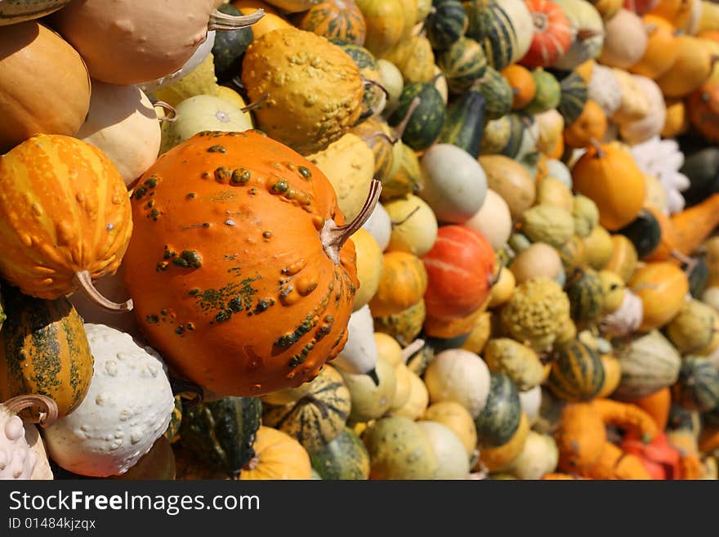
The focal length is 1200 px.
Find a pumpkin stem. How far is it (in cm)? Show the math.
Location: (349, 229)
Edge pixels: (324, 252), (381, 182)
Size in the image = √((381 − 324)² + (252 − 182)²) = 90 px
Real size ≈ 6.1 cm
Distance from the camera = focal length × real size ÷ size in the image = 1200 × 6.1 ÷ 90 = 81.3 cm
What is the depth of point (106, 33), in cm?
71.9
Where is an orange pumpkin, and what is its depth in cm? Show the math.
Location: (240, 263)
Edge pixels: (208, 133), (272, 391)
Size in the image = √((272 − 208)² + (391 − 133)²) = 266 px
Real size ≈ 17.0 cm
Distance from the camera = focal length × real size ÷ size in the image = 1200 × 17.0 ÷ 266 = 76.7 cm
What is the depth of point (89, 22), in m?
0.71
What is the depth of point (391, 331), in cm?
126.5
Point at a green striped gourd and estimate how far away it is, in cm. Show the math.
Location: (314, 411)
Edge pixels: (283, 431), (346, 388)
Size in the image = √((346 − 283)² + (431 − 388)²) = 76 px
Real size ≈ 6.9 cm
Distance from the camera = focal length × real size ÷ size in the image = 1200 × 6.9 ÷ 76 = 108.9 cm
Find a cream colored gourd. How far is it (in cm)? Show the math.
Location: (113, 409)
Edge pixels: (84, 474), (141, 348)
Size in the image = √((141 − 84)² + (474 − 348)²) = 138 px
Real size ≈ 8.5 cm
Distance from the camera = focal length × real size ÷ size in the image = 1200 × 8.5 ÷ 138 = 73.9 cm
